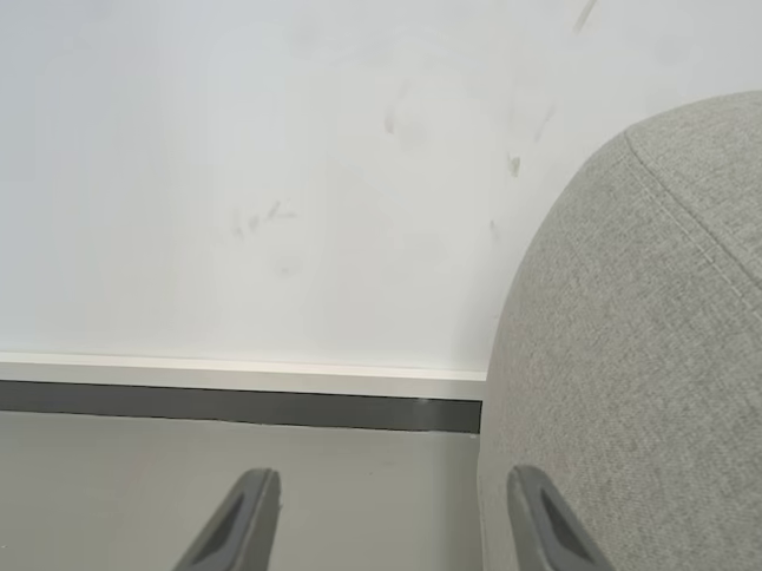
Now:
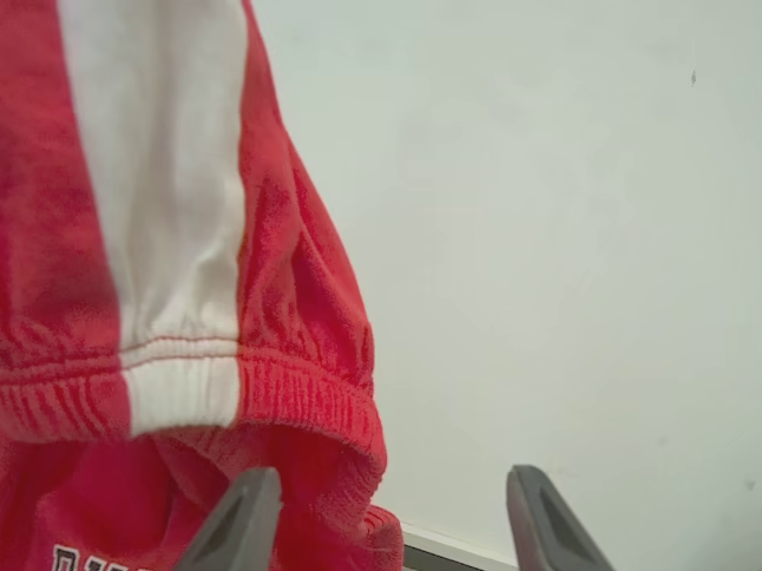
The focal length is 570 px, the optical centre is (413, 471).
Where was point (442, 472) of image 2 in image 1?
[104, 258]
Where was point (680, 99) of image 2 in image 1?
out of view
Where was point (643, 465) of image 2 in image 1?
[367, 164]
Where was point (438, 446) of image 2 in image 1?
[79, 216]
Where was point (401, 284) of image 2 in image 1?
out of view
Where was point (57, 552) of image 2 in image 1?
out of view
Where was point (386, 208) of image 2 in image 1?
out of view
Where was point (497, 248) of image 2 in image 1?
out of view
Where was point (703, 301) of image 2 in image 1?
out of view
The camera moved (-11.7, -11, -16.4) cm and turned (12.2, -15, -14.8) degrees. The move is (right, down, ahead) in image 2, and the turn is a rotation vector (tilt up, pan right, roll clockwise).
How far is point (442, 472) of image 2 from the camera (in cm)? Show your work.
In image 1: (104, 258)
Lens distortion: small
With the camera's turn undone = (104, 258) rotated by (-12.2, 15, 14.8) degrees = (327, 356)
Parallax in y = 356 − 472 = -116 px
Pixels from centre = 356 − 471 = -115 px
Depth = (focal length × move down − pixels from centre × move ahead) ÷ parallax = (570 × (-11) − (-115) × (-16.4)) ÷ (-116) = (-6270 − 1886) ÷ (-116) = -8156 ÷ (-116) = 70.3 cm
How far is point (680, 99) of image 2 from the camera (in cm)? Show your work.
In image 1: out of view, so can't triangulate
Depth ≈ 43.9 cm
